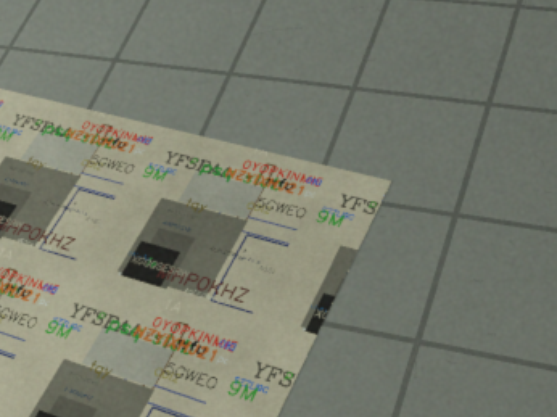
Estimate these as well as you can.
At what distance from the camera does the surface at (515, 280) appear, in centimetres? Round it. 37 centimetres
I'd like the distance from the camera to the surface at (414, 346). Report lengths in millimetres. 365 millimetres
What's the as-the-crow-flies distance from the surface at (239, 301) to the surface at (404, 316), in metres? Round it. 0.06 metres
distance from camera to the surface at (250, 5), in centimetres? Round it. 49 centimetres
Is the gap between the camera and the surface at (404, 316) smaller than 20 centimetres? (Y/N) N
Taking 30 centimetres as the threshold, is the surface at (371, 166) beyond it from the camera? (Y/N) Y
